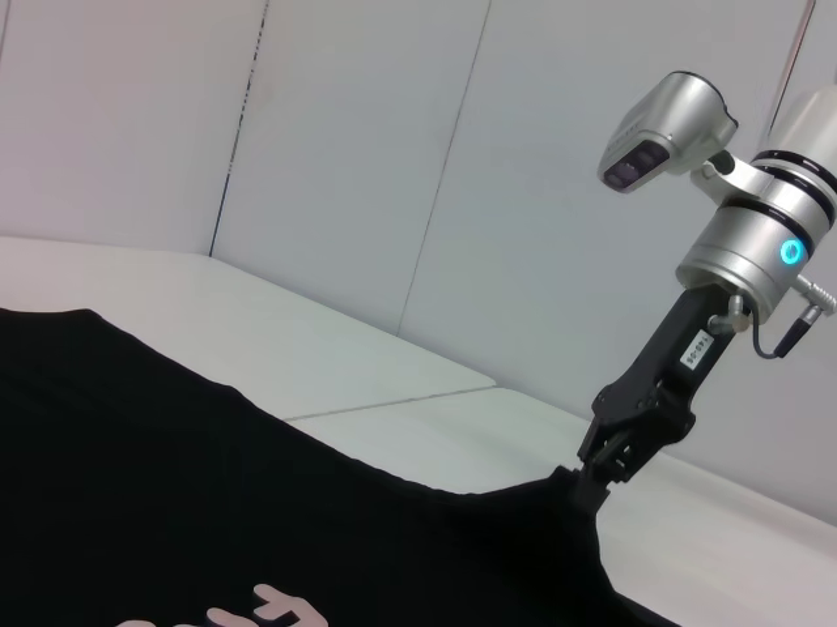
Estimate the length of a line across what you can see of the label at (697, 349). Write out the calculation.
True span ≈ 2.6 cm
Edge pixels: (686, 365), (708, 334)
Apparent span = √((708 − 686)² + (365 − 334)²) = 38 px
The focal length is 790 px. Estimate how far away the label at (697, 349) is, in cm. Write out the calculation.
Depth = focal length × true span / apparent span = 790 × 2.6 / 38 = 54.1 cm
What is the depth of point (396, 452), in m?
0.68
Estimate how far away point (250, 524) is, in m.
0.48
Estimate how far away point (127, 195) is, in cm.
113.3
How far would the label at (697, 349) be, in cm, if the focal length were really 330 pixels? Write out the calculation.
Depth = focal length × true span / apparent span = 330 × 2.6 / 38 = 22.6 cm
